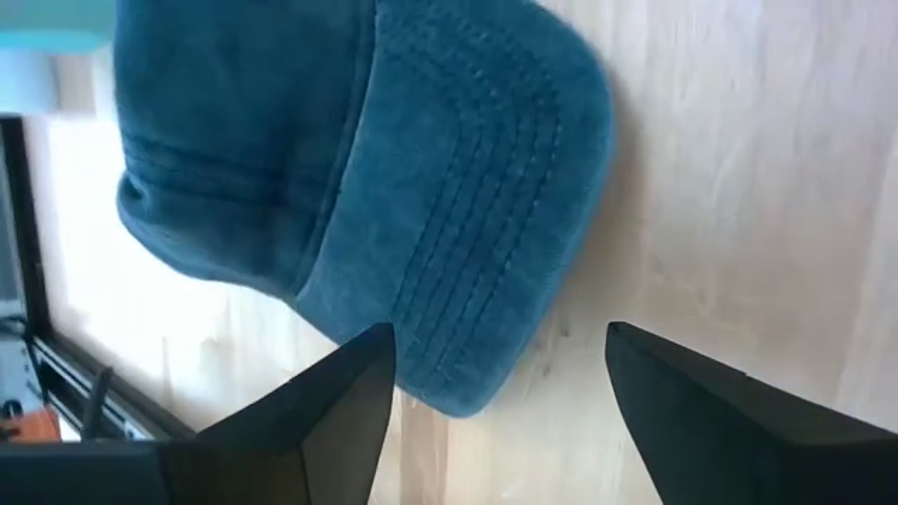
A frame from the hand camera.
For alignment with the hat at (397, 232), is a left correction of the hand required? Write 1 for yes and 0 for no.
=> 1
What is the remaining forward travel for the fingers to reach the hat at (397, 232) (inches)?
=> around 1.9 inches
